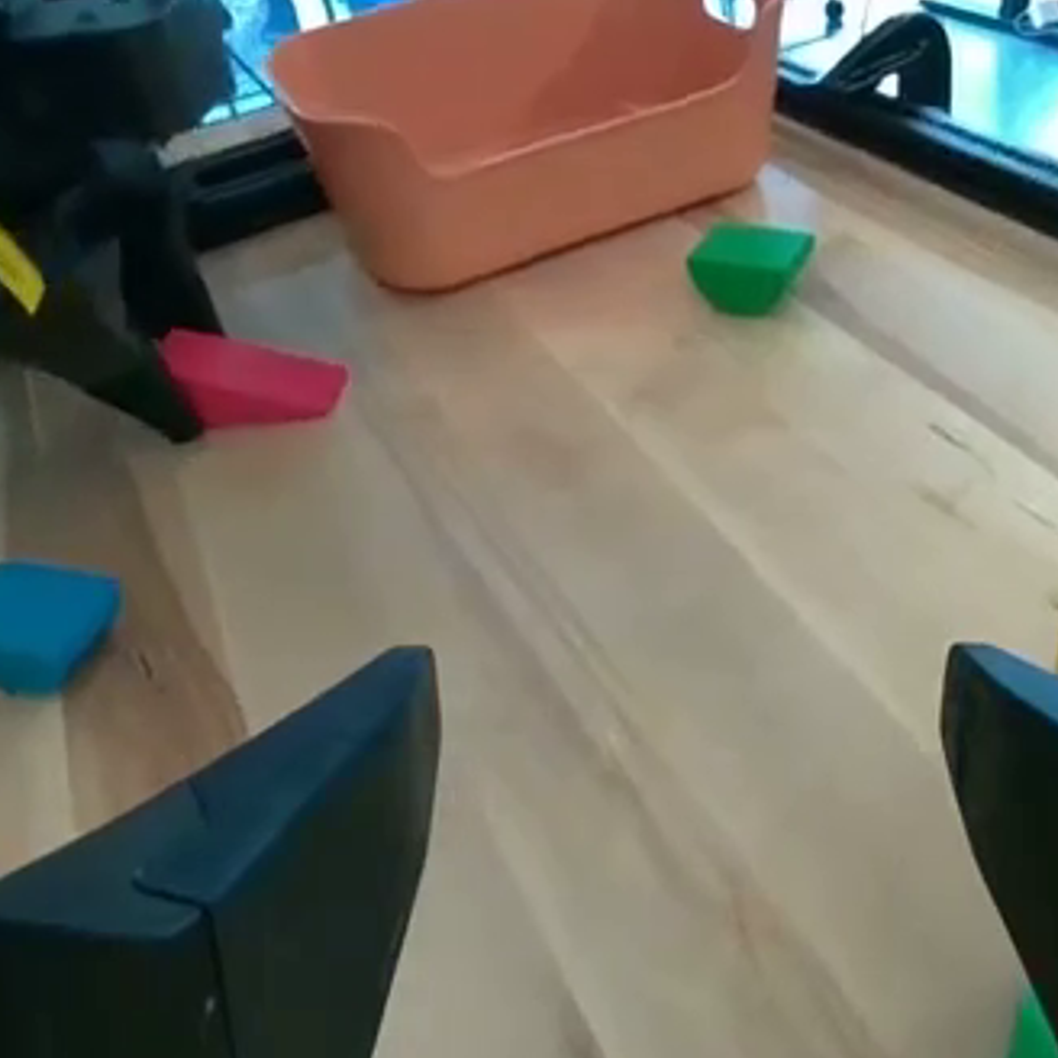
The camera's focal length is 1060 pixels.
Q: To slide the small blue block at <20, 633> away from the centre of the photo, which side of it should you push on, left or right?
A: right
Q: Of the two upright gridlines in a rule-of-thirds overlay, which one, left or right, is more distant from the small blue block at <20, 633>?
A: right
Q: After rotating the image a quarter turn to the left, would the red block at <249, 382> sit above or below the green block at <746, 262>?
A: below
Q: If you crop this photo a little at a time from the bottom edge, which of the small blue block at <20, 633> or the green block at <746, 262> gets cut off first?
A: the small blue block
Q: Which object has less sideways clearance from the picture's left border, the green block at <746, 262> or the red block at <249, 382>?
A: the red block
